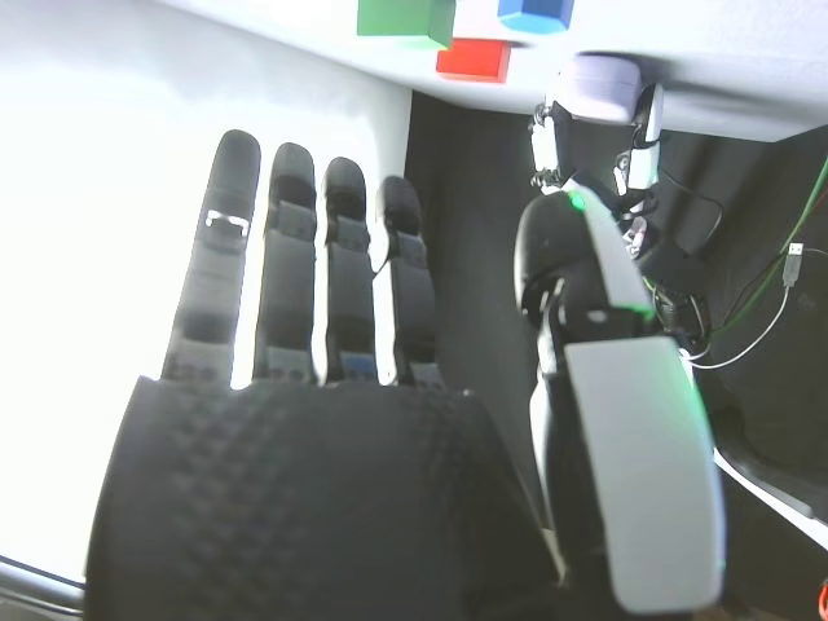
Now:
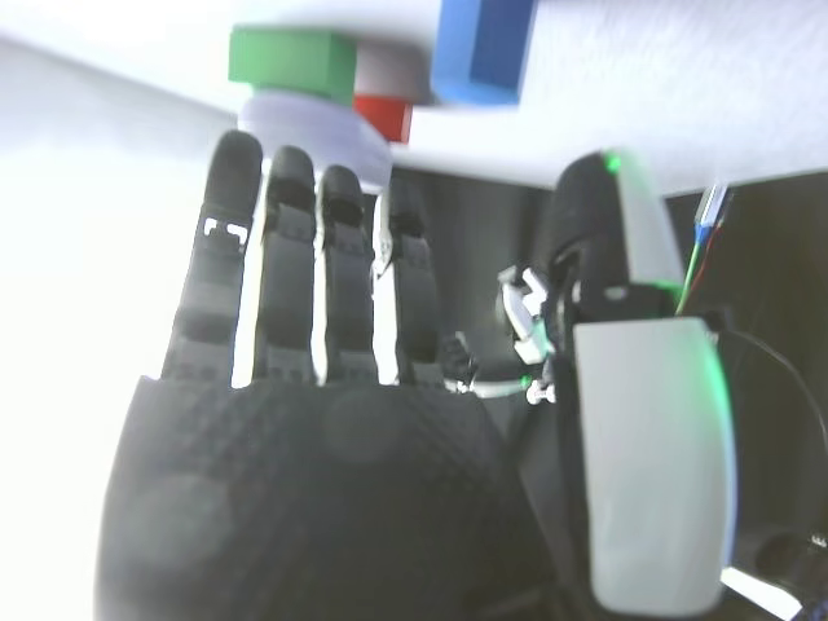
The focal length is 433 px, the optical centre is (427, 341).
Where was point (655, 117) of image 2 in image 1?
[736, 41]
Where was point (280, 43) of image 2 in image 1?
out of view
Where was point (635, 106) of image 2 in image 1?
[713, 31]
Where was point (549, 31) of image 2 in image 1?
out of view
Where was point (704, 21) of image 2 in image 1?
out of view
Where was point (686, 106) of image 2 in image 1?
[760, 27]
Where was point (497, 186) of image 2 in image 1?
[610, 135]
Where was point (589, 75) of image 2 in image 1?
[656, 4]
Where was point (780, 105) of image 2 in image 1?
out of view
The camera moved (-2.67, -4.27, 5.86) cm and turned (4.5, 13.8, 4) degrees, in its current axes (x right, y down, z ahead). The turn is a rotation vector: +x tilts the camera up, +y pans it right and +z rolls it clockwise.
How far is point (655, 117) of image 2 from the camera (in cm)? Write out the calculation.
Same point in image 1: (736, 41)
Lens distortion: too large to triangulate
Estimated depth ≈ 26.7 cm
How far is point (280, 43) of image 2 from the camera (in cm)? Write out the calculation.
Same point in image 1: out of view, so can't triangulate
Estimated depth ≈ 22.3 cm
